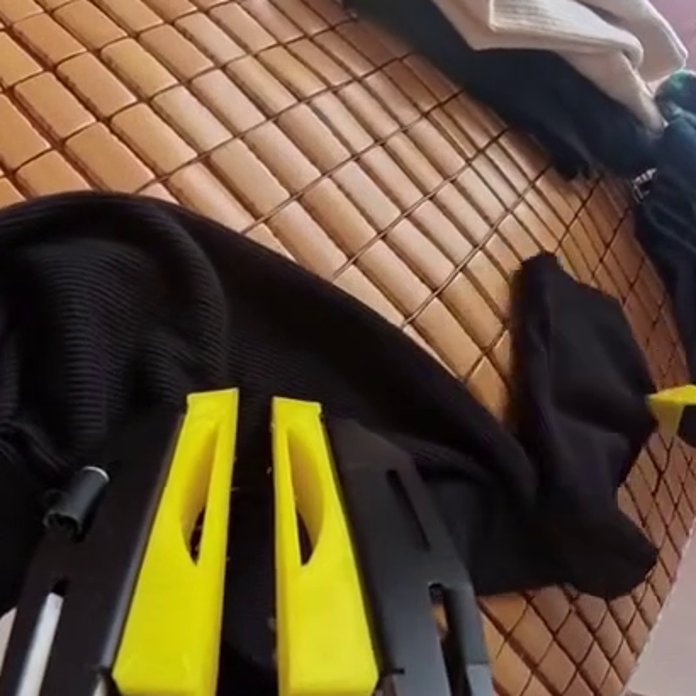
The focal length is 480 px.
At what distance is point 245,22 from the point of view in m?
0.268

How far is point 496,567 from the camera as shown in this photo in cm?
25.6

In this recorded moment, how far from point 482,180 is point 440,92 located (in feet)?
0.257

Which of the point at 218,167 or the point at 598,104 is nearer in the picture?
the point at 218,167

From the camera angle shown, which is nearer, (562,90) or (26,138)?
(26,138)

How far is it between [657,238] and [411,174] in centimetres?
31.0

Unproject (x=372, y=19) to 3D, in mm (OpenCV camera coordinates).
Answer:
(28, -253, 328)

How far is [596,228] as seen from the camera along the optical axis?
40.6cm

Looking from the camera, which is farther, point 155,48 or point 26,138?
point 155,48

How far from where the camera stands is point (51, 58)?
0.196 meters

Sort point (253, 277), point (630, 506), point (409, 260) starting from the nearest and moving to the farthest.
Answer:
point (253, 277), point (409, 260), point (630, 506)

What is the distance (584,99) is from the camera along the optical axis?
0.371m

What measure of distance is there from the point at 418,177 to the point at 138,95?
0.175 meters

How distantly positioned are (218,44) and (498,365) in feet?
0.844

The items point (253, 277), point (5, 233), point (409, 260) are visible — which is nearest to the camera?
point (5, 233)

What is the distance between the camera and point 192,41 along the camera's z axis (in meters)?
0.244

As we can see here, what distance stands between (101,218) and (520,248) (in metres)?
0.274

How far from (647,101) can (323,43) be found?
0.985ft

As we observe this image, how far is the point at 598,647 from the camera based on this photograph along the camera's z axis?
29.8 centimetres

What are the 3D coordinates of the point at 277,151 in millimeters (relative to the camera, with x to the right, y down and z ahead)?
(-36, -108, 251)

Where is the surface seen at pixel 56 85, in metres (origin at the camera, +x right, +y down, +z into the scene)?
(-0.141, -0.138, 0.195)

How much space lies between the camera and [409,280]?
0.893 ft

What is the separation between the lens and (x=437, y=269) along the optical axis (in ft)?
0.936
